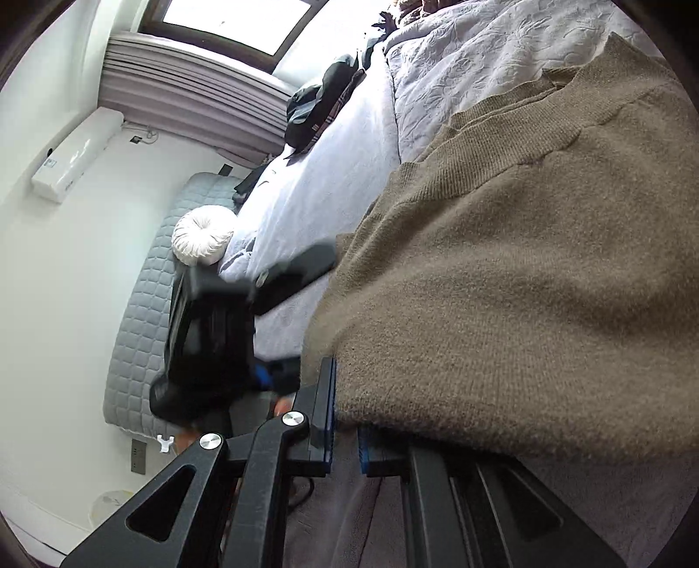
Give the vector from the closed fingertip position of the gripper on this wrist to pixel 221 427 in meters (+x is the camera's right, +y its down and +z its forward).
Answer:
(-0.079, 0.046, 0.016)

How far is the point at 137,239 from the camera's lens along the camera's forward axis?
1.30 metres

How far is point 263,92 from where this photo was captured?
4.517 ft

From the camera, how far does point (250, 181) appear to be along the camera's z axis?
1422 millimetres

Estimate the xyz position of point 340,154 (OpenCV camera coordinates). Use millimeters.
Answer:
(-5, -264, 449)

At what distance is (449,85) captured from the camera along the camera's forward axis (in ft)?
0.79

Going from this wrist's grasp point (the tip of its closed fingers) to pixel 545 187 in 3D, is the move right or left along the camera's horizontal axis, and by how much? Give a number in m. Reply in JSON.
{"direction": "right", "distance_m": 0.128}

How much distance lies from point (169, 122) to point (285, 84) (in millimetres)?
1019

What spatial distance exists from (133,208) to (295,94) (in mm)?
1348

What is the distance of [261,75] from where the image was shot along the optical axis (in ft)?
4.20

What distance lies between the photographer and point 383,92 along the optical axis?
0.41 metres

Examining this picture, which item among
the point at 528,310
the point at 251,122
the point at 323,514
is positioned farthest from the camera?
the point at 251,122

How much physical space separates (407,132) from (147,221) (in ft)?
5.77

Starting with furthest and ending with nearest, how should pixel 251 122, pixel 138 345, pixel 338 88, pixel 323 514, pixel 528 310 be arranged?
pixel 251 122, pixel 138 345, pixel 338 88, pixel 323 514, pixel 528 310

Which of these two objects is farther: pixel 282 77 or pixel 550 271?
pixel 282 77

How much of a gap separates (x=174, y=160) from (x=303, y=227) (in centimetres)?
194.6

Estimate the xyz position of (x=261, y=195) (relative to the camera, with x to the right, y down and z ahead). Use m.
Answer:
(-0.377, -0.470, 1.130)

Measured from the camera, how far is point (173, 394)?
14.0 cm

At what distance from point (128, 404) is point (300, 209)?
1.13 m

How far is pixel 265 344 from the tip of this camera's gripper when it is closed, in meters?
0.33

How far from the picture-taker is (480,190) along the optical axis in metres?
0.17

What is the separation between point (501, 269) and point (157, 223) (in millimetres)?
1895

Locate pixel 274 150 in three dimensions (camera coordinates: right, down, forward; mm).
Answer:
(-559, -1199, 1906)

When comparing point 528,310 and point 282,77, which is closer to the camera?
point 528,310

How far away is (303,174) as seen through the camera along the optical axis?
54.9cm

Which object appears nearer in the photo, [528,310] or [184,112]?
[528,310]

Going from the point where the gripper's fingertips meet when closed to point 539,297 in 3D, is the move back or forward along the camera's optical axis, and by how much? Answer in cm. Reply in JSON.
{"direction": "back", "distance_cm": 2.5}
